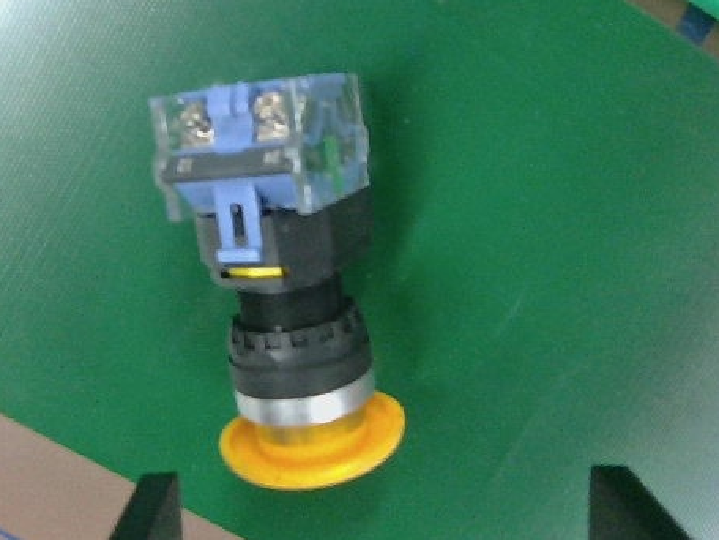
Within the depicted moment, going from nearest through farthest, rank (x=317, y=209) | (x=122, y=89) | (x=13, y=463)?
(x=317, y=209) < (x=122, y=89) < (x=13, y=463)

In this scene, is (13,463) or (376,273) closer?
(376,273)

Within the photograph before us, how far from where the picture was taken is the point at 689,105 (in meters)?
0.160

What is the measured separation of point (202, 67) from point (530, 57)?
0.230 ft

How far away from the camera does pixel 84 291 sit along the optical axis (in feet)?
0.539

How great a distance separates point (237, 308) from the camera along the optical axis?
0.167 metres

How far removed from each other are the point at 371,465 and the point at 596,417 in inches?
2.45

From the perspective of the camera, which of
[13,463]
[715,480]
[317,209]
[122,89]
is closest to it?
[317,209]

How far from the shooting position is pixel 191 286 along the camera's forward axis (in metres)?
0.165

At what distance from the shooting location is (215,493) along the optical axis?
0.177 meters

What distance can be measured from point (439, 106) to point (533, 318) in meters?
0.053

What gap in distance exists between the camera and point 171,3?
150mm

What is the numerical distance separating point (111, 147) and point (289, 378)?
65 mm

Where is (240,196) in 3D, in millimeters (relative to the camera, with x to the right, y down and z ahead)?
(-21, -13, 130)

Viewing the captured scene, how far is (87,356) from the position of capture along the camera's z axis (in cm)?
16.8

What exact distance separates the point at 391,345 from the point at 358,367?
3.0 cm

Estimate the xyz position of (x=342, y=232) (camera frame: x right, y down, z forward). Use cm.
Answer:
(-0.3, -0.7, 14.1)

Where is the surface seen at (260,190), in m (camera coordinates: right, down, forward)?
(-0.018, -0.014, 0.130)

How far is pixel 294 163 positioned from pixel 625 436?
0.355 feet

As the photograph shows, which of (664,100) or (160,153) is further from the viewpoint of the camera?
(664,100)

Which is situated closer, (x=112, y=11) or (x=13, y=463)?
(x=112, y=11)

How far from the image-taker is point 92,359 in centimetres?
16.8

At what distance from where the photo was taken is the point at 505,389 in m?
0.176
